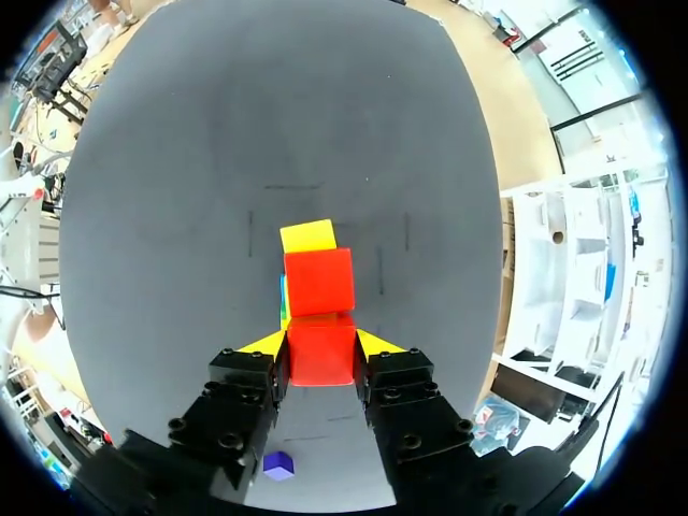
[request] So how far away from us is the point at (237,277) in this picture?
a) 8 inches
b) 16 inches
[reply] a) 8 inches
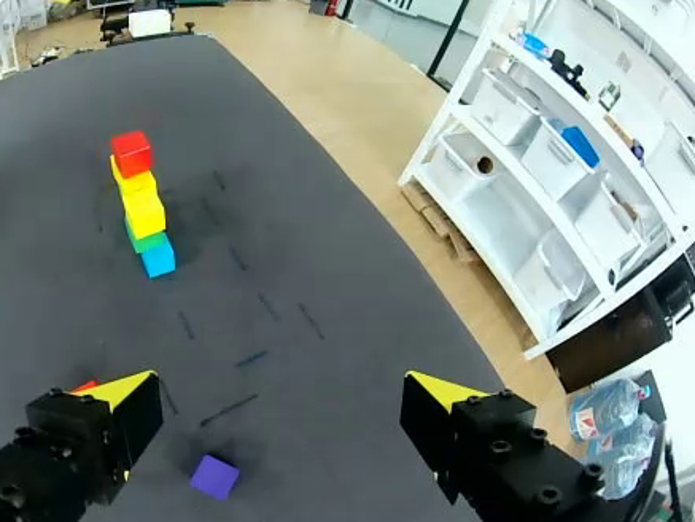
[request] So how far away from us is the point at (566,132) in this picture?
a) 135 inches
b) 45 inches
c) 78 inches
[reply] b) 45 inches
